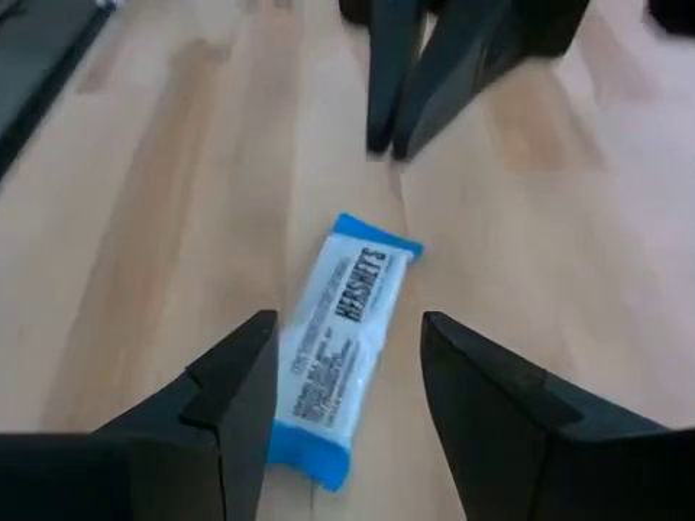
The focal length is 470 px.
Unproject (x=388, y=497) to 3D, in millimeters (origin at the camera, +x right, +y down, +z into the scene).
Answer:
(11, 62, 125)

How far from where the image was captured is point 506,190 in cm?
19.7

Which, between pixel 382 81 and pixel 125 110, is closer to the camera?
pixel 382 81

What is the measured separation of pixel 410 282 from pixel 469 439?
89 mm

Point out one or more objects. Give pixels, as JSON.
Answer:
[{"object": "light blue-and-white candy bar", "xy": [343, 336]}]

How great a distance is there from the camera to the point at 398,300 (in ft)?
0.54

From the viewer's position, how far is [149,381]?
0.485ft

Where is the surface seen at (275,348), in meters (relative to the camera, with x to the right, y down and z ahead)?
(-0.015, 0.018, 0.097)

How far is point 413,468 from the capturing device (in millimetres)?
129

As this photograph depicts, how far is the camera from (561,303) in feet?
0.53

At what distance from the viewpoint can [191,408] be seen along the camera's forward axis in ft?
0.21

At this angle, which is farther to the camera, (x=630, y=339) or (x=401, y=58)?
(x=630, y=339)

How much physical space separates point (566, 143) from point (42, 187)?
242 mm

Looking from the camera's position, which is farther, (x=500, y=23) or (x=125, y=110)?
(x=125, y=110)

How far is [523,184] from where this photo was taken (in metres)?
0.20

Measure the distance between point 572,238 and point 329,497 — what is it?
0.12 m

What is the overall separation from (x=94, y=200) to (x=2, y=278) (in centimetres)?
5.0

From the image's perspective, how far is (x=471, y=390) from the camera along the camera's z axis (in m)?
0.08
